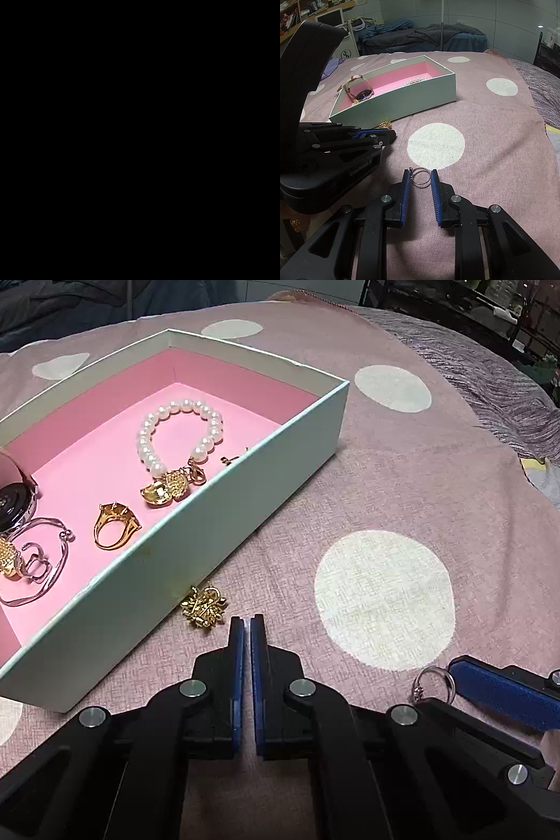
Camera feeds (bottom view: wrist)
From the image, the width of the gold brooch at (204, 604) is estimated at 1.9 centimeters.
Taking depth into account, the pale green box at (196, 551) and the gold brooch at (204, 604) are 2.5 centimeters apart.
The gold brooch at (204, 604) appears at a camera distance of 13.1 centimeters.
